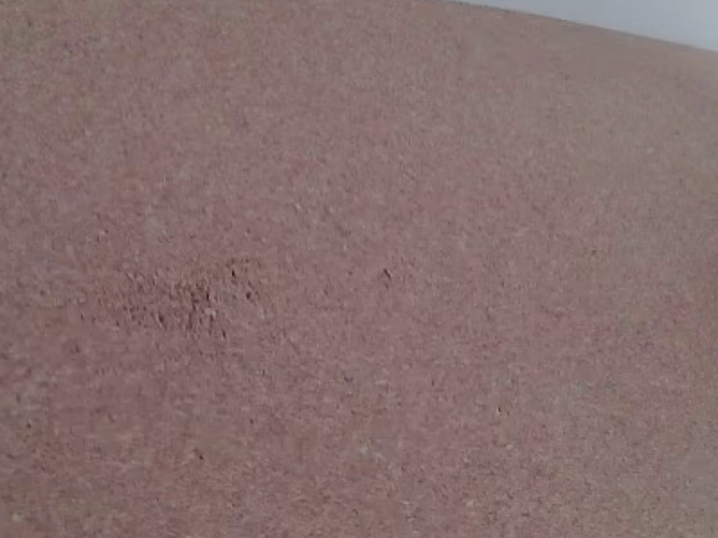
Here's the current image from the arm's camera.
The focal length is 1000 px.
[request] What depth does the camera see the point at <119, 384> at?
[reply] 22.9cm.
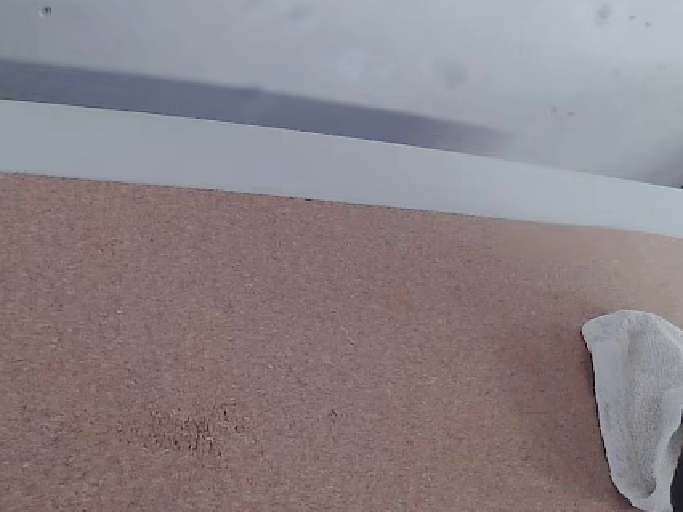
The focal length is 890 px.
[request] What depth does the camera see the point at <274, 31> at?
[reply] 74.7cm.
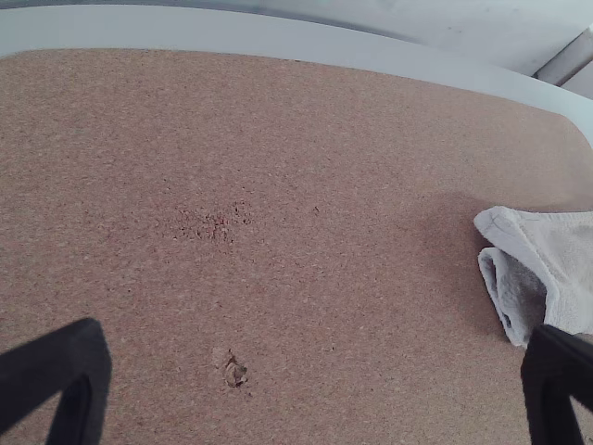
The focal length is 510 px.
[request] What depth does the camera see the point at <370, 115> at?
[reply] 34.2cm.
